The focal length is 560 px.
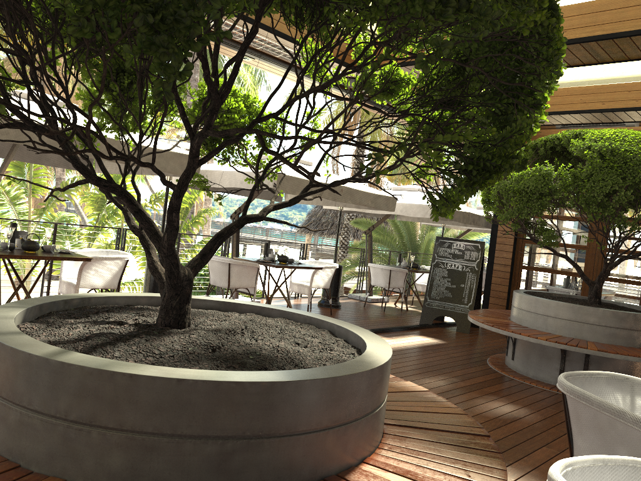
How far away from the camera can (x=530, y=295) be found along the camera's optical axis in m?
6.05

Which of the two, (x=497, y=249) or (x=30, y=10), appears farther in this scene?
(x=497, y=249)

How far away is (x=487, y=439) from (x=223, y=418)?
1.25m

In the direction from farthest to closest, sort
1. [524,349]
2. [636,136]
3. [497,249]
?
[497,249], [524,349], [636,136]

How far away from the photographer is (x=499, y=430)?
13.2 feet

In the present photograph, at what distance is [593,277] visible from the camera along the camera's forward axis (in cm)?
877

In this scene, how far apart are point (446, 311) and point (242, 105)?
5.97 meters

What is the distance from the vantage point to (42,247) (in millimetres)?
5574

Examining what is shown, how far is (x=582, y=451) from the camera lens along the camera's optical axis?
7.66 feet

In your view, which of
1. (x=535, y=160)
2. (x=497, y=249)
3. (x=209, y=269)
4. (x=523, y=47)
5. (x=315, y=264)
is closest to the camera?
(x=523, y=47)

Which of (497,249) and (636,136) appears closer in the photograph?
(636,136)

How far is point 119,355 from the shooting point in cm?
182

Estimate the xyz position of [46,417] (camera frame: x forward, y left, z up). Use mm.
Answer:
(1599, 791, -540)

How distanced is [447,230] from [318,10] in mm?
15420

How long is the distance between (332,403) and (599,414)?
119 cm

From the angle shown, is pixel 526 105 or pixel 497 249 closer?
pixel 526 105

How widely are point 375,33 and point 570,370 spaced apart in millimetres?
4020

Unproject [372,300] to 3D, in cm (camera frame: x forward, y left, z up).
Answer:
(1054, -98, -134)

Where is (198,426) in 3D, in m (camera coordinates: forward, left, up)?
(1.57, 0.34, -0.55)

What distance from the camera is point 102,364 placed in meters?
1.60

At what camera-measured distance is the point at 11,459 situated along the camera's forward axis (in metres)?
1.64

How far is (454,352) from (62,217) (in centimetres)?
987

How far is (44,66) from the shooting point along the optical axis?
1286 millimetres
